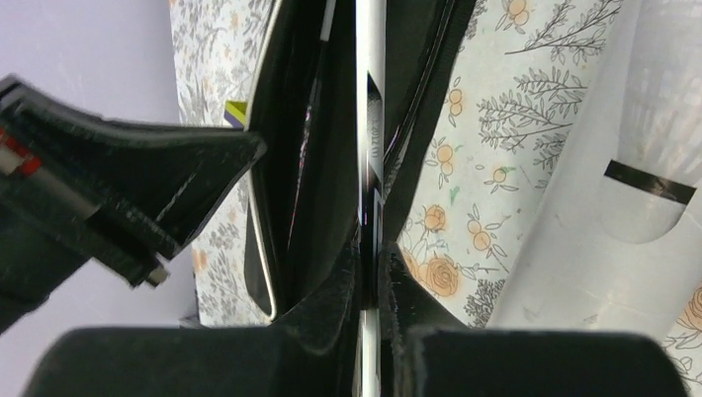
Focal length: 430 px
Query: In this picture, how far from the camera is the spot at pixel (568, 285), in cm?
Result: about 15.4 centimeters
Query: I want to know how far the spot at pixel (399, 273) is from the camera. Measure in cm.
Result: about 11.0 centimeters
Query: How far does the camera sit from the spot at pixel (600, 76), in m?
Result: about 0.148 meters
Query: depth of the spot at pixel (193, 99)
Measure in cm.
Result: about 62.9 centimeters
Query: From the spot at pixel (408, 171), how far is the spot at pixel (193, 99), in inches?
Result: about 17.4 inches
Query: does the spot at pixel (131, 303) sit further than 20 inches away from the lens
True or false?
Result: true
